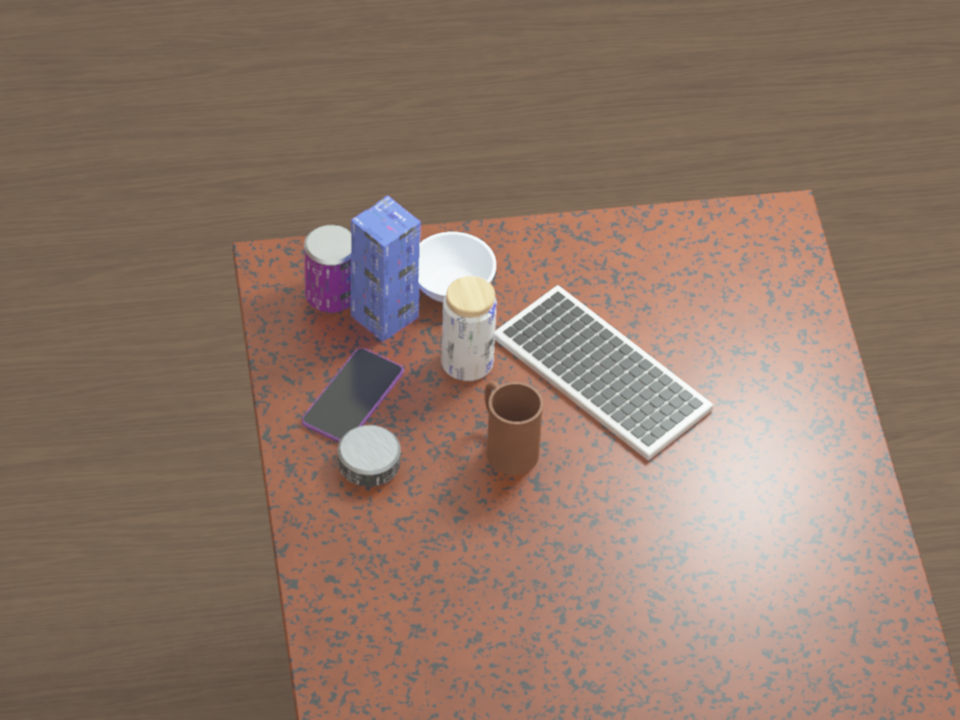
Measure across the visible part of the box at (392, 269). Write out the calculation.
Physical span ≈ 9.3 cm
Edges: (351, 269), (418, 269)
Span in pixels = 418 - 351 = 67 px
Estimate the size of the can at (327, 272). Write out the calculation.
Physical span ≈ 12.6 cm
Edges: (327, 225), (327, 312)
Span in pixels = 312 - 225 = 87 px
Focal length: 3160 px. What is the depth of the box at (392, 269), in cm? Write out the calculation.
Depth = focal length × physical span / span in pixels = 3160 × 9.3 / 67 = 438.6 cm
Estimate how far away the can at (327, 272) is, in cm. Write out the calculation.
Depth = focal length × physical span / span in pixels = 3160 × 12.6 / 87 = 457.7 cm
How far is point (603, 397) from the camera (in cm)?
436.6
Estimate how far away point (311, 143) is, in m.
5.822
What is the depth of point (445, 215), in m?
5.717
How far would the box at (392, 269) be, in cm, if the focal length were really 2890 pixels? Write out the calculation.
Depth = focal length × physical span / span in pixels = 2890 × 9.3 / 67 = 401.1 cm
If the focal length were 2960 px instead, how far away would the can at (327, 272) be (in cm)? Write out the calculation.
Depth = focal length × physical span / span in pixels = 2960 × 12.6 / 87 = 428.7 cm
